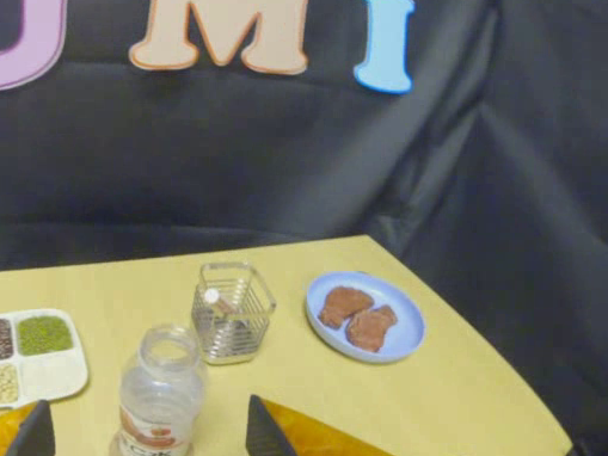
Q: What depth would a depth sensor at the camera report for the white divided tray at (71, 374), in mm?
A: ~314 mm
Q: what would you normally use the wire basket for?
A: it's for holding or carrying small items, often food.
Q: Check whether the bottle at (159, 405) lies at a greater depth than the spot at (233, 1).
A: No
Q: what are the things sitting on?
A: they're on a pale yellow tabletop.
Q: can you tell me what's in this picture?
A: a robot's gripper is over a table holding a clear bottle, a small wire basket, a plate with two brown pieces that look like meat and a white divided tray, with a dark curtain behind.
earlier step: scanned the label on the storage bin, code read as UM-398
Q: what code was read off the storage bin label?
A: UM-398
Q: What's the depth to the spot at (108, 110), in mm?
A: ~522 mm
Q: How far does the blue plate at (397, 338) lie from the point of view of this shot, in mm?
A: ~547 mm
